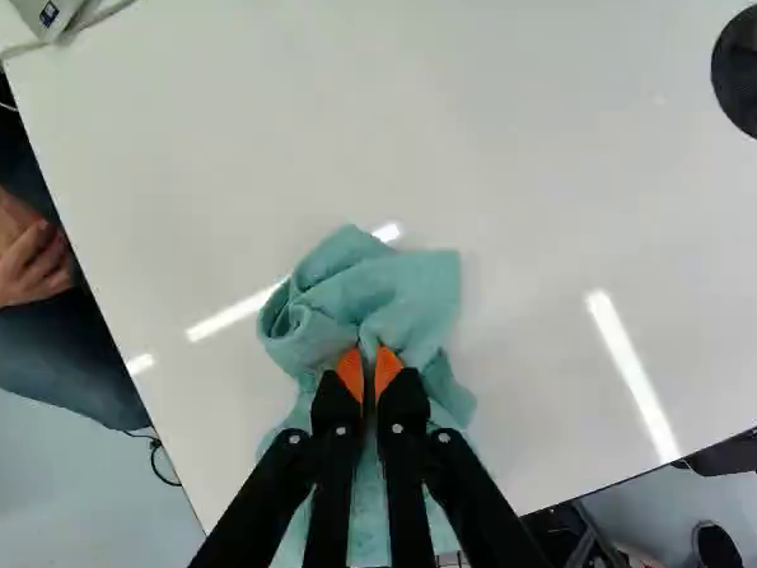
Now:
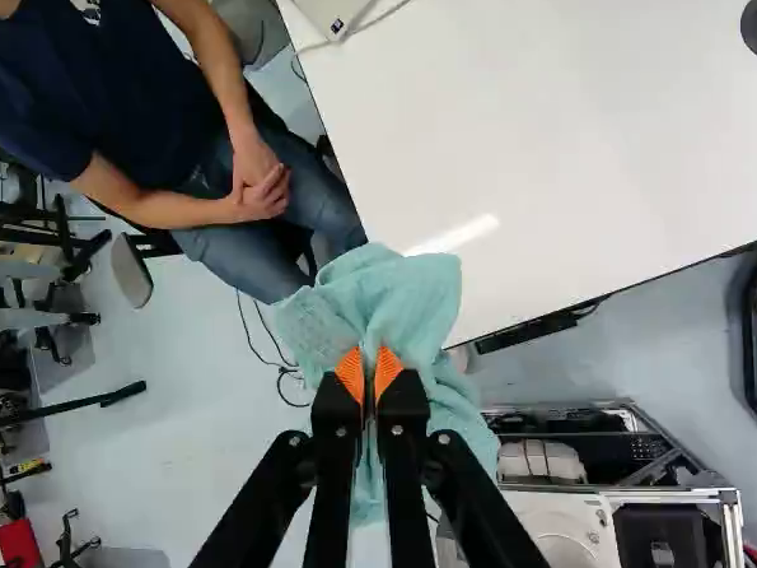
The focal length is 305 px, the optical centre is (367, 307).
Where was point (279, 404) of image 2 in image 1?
[156, 483]
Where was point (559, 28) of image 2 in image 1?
[417, 49]
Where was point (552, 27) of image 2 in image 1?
[406, 45]
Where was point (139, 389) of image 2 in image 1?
out of view
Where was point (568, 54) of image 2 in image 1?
[433, 97]
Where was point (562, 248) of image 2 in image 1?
hidden
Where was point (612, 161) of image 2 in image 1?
[513, 295]
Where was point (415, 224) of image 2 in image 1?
[213, 379]
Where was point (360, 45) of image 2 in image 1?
[94, 47]
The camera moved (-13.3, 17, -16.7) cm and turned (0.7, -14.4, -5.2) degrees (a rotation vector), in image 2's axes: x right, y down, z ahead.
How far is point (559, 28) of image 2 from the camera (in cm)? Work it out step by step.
In image 1: (417, 49)
Lens distortion: too large to triangulate
Estimated depth ~ 35.7 cm
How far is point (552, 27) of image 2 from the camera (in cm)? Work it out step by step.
In image 1: (406, 45)
Lens distortion: too large to triangulate
Estimated depth ~ 36.0 cm
